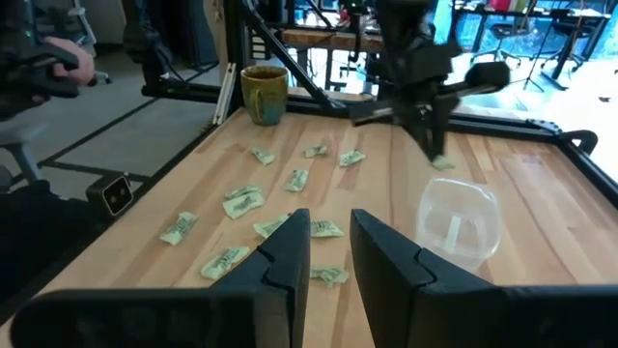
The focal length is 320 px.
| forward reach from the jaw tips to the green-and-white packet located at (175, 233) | 26 centimeters. |
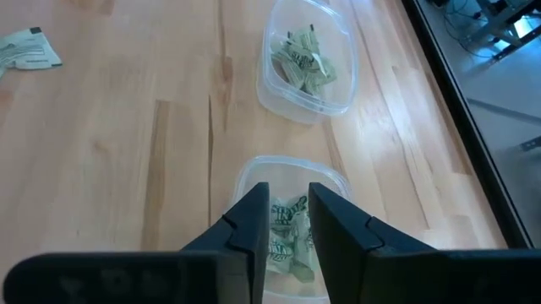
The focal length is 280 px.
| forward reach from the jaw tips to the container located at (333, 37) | 24 centimeters. |
